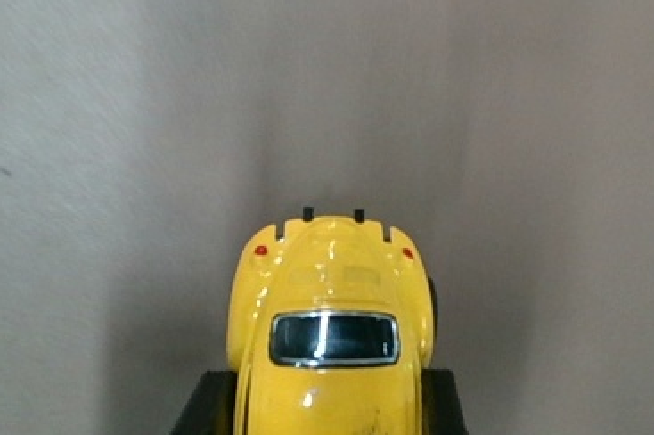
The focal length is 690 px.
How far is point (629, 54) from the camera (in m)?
0.216
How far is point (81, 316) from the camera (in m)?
0.185
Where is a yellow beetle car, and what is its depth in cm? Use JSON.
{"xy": [330, 343], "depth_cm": 14.5}
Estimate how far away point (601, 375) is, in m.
0.218
